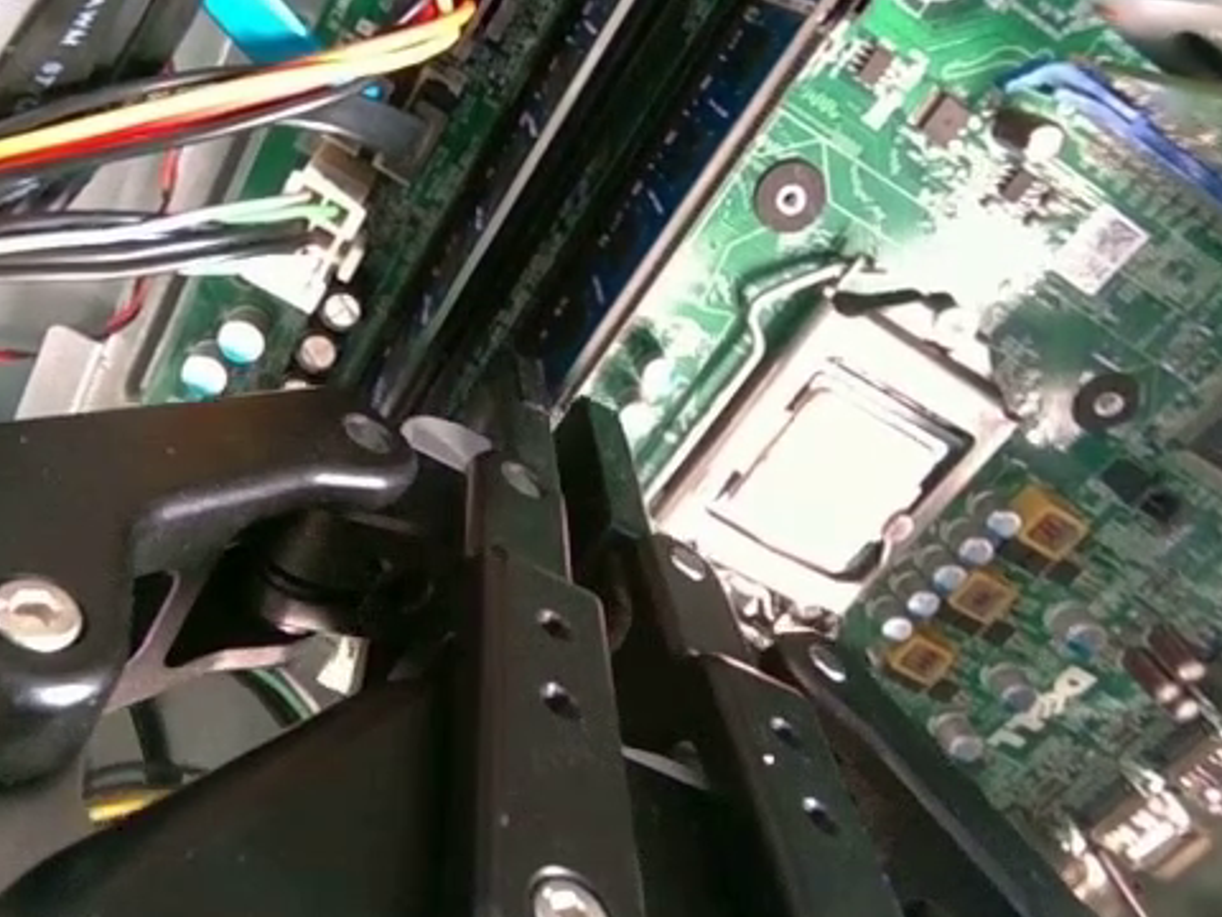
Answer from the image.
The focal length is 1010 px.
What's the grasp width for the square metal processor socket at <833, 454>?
It's about 2.1 inches across.

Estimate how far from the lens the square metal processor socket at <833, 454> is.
About 7.3 inches from the camera.

